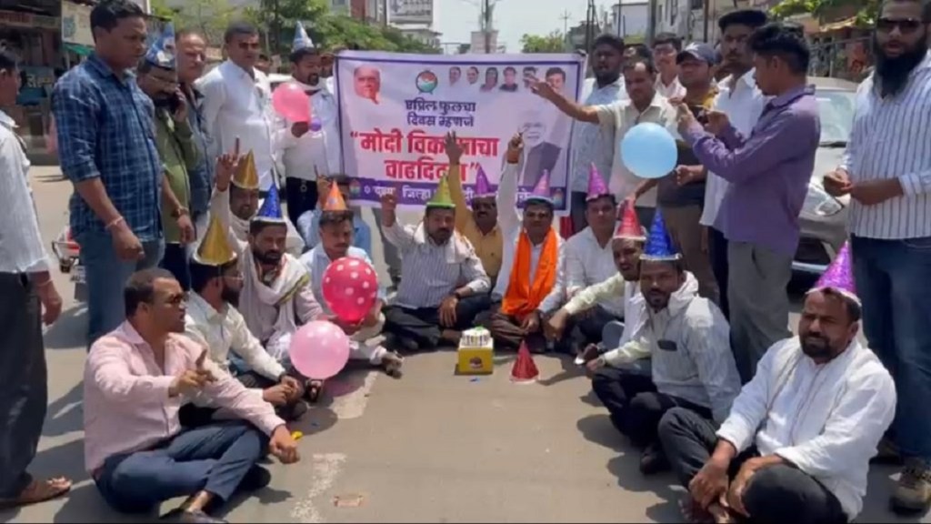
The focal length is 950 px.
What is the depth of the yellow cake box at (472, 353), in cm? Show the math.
Edge pixels: (475, 326), (475, 374)
Physical size ≈ 29.9 cm
Size in the image = 374 − 326 = 48 px
Depth = focal length × physical size / size in the image = 950 × 29.9 / 48 = 591.8 cm
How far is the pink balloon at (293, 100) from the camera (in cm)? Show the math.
Edge pixels: (292, 83), (292, 123)
Physical size ≈ 29.5 cm
Size in the image = 123 − 83 = 40 px
Depth = focal length × physical size / size in the image = 950 × 29.5 / 40 = 700.6 cm
